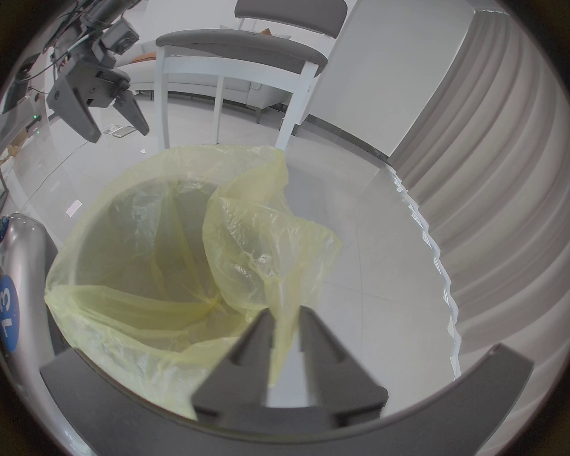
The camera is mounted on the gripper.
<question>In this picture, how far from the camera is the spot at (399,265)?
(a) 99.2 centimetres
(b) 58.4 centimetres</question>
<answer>(b)</answer>
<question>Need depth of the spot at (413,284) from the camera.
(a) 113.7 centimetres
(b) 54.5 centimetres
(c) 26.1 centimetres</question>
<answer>(b)</answer>
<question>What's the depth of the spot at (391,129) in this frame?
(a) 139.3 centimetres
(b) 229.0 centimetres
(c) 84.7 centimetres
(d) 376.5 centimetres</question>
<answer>(a)</answer>
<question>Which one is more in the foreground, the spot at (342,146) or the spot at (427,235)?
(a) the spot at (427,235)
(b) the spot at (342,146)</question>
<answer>(a)</answer>
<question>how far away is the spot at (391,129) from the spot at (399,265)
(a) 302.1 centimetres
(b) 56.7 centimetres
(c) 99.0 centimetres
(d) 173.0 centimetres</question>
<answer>(d)</answer>
